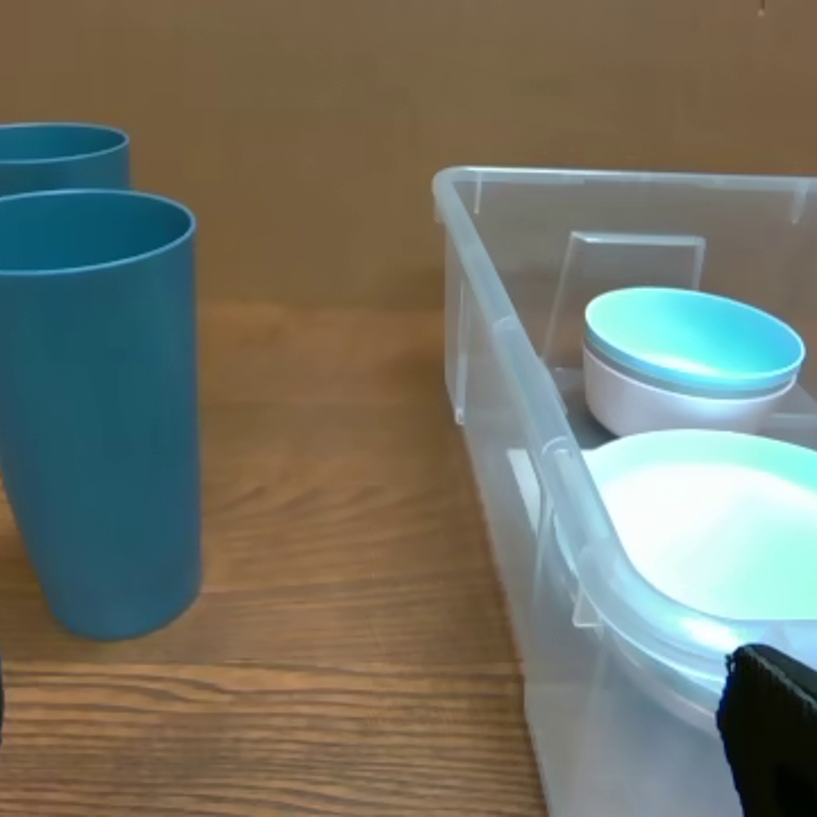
- What's the z-distance of the container at (636,187) from the camera?
Options: 0.22 metres | 0.11 metres | 0.43 metres | 0.06 metres
- 0.43 metres
- How much should the hand move in the plane perpendicular to the gripper's axis to point right at the container at (636,187)?
Options: right: 0.16 metres, then up: 0.00 metres | left: 0.16 metres, then up: 0.00 metres
- right: 0.16 metres, then up: 0.00 metres
